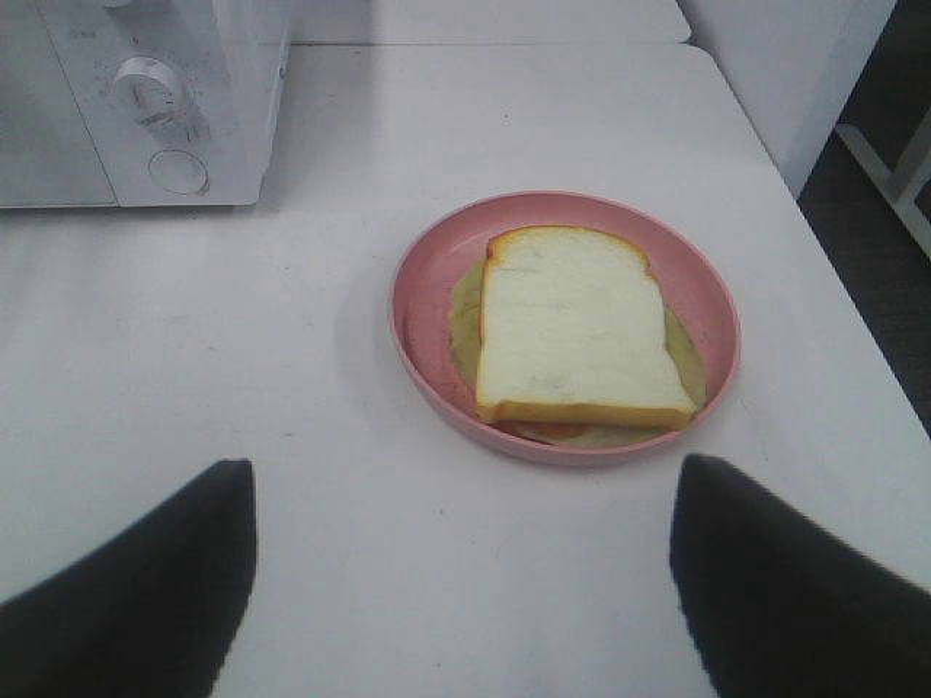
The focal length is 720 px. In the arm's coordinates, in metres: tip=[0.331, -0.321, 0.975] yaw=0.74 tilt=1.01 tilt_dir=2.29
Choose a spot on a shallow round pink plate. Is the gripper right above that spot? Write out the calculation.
Shallow round pink plate: pixel (438, 261)
Going straight down, the gripper lands: below the picture
Offset right in the picture ~ -0.002 m
Offset up in the picture ~ 0.275 m
Picture right, in the arm's axes = (cos(yaw), sin(yaw)) = (cos(0.74), sin(0.74)) = (0.738, 0.674)
Picture up, in the arm's axes = (-sin(yaw), cos(yaw)) = (-0.674, 0.738)
Move = offset right * picture right + offset up * picture up = -0.002 * (0.738, 0.674) + 0.275 * (-0.674, 0.738) = (-0.187, 0.202) m
Goal = tip + move = (0.331, -0.321) + (-0.187, 0.202) = (0.144, -0.119) m
Distance to move = sqrt((-0.187)**2 + 0.202**2) = 0.275 m
Lined up (within 0.02 m)? 0.275 >= 0.02, so no
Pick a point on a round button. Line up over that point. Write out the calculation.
Round button: pixel (179, 173)
Going straight down, the gripper lands: below the picture
Offset right in the picture ~ -0.172 m
Offset up in the picture ~ 0.321 m
Picture right, in the arm's axes = (cos(yaw), sin(yaw)) = (cos(0.74), sin(0.74)) = (0.738, 0.674)
Picture up, in the arm's axes = (-sin(yaw), cos(yaw)) = (-0.674, 0.738)
Move = offset right * picture right + offset up * picture up = -0.172 * (0.738, 0.674) + 0.321 * (-0.674, 0.738) = (-0.343, 0.121) m
Goal = tip + move = (0.331, -0.321) + (-0.343, 0.121) = (-0.012, -0.200) m
Distance to move = sqrt((-0.343)**2 + 0.121**2) = 0.364 m
Already lined up (within 0.02 m)? 0.364 >= 0.02, so no
